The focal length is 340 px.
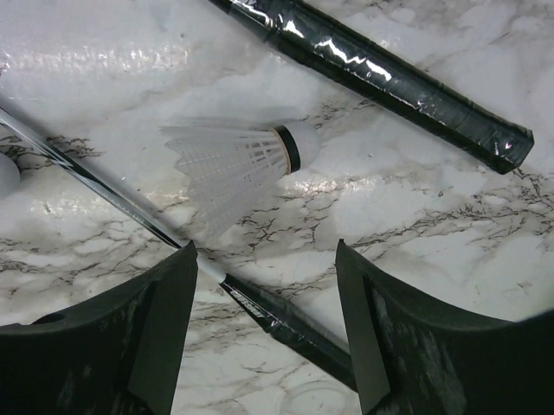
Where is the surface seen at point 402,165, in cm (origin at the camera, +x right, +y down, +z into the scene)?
(7.9, -2.8, 21.6)

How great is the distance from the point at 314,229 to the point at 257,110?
86mm

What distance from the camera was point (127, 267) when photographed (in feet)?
0.728

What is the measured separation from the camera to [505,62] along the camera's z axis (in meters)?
0.197

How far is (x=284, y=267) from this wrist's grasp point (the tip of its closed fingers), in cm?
9.1

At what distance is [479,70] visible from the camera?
19.7 cm

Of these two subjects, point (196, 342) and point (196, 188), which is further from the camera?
point (196, 342)

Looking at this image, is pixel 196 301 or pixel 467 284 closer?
pixel 196 301

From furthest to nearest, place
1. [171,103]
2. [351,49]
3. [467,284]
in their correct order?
[467,284], [171,103], [351,49]

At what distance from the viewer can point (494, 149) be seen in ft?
0.631

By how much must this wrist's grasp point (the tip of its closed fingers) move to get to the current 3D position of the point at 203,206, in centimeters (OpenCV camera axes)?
(-4.0, -2.2, 6.0)

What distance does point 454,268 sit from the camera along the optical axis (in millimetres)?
258

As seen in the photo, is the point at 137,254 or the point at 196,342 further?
the point at 196,342

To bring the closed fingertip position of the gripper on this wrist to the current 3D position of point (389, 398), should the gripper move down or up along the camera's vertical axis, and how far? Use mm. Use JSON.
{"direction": "down", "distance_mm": 25}

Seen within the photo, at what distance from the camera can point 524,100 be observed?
0.208m

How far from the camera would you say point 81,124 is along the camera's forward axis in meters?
0.182

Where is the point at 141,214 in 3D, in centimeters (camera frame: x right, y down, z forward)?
(-8.3, 0.3, 20.5)

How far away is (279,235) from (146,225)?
0.083 m

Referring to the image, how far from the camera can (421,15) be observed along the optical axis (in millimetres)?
181

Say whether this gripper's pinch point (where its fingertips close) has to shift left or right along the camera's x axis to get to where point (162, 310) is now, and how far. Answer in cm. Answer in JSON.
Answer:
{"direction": "left", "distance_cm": 3.0}

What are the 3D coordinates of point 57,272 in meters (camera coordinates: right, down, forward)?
(-0.143, 0.041, 0.217)

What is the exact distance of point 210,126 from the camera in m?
0.191

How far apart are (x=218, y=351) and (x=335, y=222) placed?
0.447 ft

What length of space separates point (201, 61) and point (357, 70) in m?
0.081

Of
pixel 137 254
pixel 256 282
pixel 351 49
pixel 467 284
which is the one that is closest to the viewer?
pixel 351 49

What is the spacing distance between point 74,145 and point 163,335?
13.4 cm

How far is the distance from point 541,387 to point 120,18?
0.201 m
